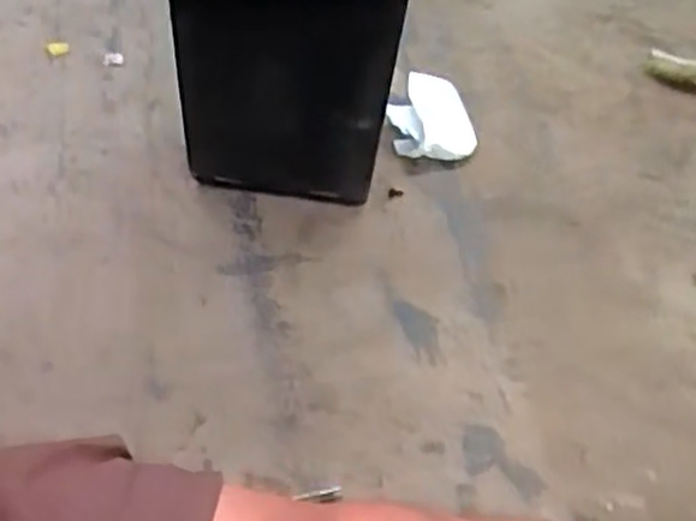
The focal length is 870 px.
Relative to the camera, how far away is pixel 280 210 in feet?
2.782

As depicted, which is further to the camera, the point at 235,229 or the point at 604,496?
the point at 235,229

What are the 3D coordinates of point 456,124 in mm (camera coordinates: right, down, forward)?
(110, -141, 890)

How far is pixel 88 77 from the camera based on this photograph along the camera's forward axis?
0.893 m

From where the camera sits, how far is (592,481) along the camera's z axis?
73.8cm

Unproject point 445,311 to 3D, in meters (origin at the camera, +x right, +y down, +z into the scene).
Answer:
(0.089, 0.047, 0.807)

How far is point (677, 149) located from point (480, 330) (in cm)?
32.9

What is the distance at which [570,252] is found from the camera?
840 millimetres

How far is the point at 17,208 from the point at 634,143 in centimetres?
63.8

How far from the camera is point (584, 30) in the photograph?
3.293 feet

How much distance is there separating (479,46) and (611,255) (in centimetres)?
28.7

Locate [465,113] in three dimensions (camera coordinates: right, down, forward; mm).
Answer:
(122, -154, 900)

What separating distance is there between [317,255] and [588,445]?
29.5cm

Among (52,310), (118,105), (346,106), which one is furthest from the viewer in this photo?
(118,105)

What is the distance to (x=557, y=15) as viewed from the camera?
1.012m

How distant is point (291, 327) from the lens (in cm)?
78.7

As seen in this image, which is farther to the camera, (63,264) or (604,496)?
(63,264)

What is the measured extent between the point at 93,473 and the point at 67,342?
0.369 m

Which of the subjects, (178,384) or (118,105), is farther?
(118,105)

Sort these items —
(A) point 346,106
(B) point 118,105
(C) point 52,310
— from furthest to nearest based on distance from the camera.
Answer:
1. (B) point 118,105
2. (C) point 52,310
3. (A) point 346,106

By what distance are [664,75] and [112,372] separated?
26.84 inches

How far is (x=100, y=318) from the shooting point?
2.591 feet

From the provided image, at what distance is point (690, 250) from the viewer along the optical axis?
87.5 centimetres
